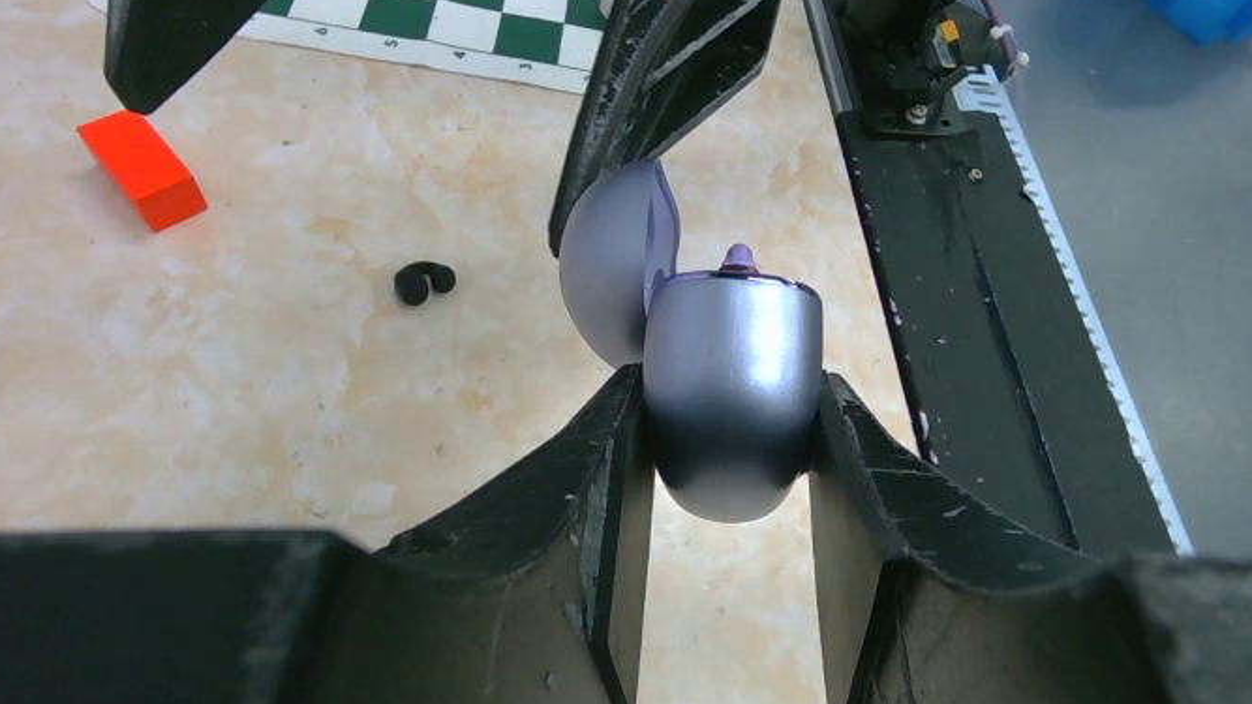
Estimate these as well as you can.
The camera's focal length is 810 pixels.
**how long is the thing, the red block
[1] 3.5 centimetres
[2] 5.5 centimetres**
2

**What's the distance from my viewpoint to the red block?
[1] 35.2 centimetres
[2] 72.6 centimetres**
1

